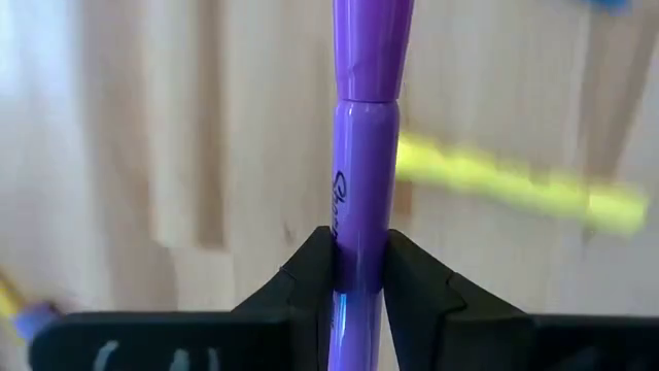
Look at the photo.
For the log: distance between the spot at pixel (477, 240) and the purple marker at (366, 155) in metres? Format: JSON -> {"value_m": 0.121}
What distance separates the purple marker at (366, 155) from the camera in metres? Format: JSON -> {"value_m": 0.077}
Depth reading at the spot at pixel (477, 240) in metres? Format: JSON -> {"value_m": 0.172}
